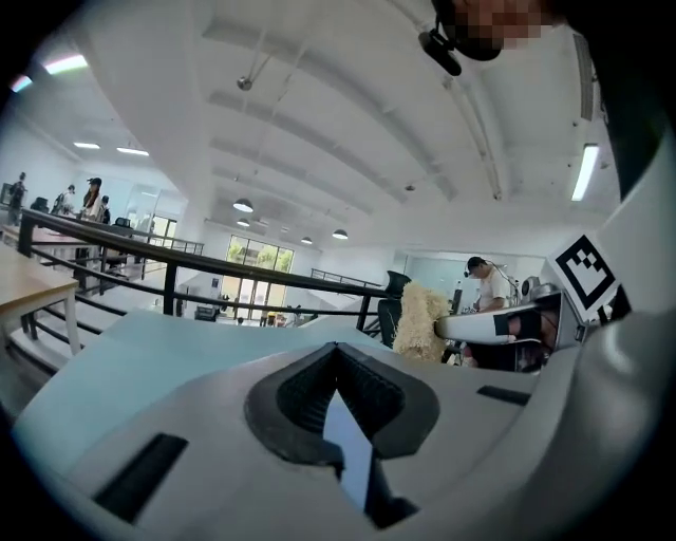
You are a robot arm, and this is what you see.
2 m — is the spot at pixel (269, 125) closer than that to the camera? Return JSON. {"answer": false}
0.99 m — is the spot at pixel (229, 353) closer than that to the camera? Return JSON. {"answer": true}
6 m — is the spot at pixel (337, 157) closer than that to the camera? Return JSON. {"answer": true}
5.4 m — is the spot at pixel (245, 128) closer than that to the camera? Return JSON. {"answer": true}
4 m — is the spot at pixel (338, 254) closer than that to the camera? Return JSON. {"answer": false}
3.2 m — is the spot at pixel (370, 188) closer than that to the camera? Return JSON. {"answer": false}
The spot at pixel (224, 350) is how far from the camera? [metres] Return JSON. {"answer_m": 0.43}
